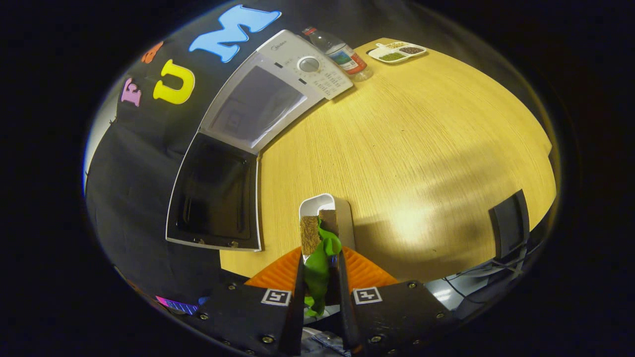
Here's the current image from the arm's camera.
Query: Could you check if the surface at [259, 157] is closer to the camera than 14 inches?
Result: No.
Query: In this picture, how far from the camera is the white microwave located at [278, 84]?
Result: 11.7 inches.
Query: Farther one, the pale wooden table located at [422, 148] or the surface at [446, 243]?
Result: The pale wooden table located at [422, 148].
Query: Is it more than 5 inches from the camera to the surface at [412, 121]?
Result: Yes.
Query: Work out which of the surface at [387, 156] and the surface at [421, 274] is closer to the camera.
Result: The surface at [421, 274].
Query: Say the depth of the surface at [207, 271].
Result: 27.0 inches.
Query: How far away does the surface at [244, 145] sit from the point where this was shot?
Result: 18.0 inches.
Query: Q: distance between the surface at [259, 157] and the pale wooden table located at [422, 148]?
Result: 18.7 inches.
